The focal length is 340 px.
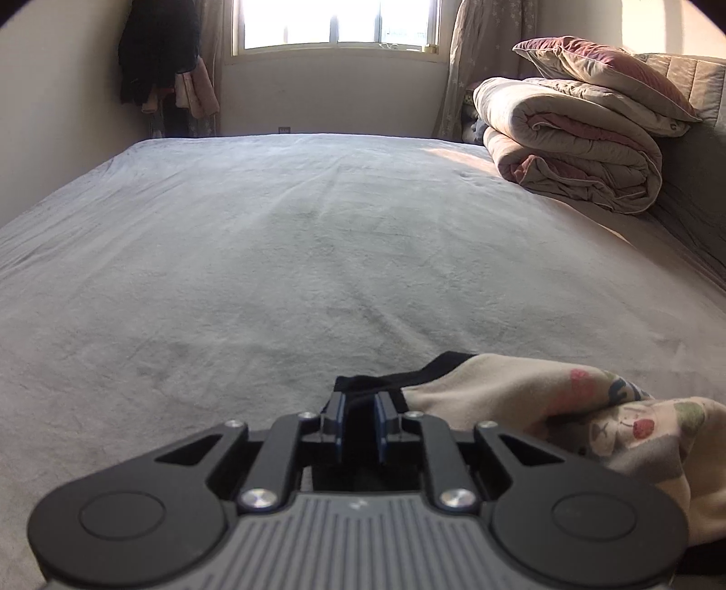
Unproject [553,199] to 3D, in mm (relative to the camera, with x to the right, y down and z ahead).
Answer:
(472, -292, 682)

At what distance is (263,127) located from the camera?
6.732ft

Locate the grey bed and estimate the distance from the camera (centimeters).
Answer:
(282, 236), 44.0 centimeters

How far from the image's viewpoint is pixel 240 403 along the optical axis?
23.1 centimetres

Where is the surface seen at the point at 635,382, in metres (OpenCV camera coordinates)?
(0.276, 0.062, 0.250)

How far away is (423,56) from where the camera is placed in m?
1.71

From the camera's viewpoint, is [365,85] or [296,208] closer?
[296,208]

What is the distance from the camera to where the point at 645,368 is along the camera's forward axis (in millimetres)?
263

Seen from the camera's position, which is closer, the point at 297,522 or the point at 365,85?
the point at 297,522

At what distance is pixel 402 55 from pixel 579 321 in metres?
2.24

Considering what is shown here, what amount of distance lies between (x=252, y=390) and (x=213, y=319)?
10.0cm

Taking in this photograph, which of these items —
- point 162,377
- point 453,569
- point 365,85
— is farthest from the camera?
point 365,85

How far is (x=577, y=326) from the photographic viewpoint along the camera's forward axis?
1.031 feet

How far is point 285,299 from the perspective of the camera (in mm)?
331

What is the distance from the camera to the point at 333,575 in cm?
4.2

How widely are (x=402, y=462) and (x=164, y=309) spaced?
306 mm

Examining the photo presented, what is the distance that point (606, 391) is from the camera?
7.02 inches

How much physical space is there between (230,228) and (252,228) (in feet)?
0.12
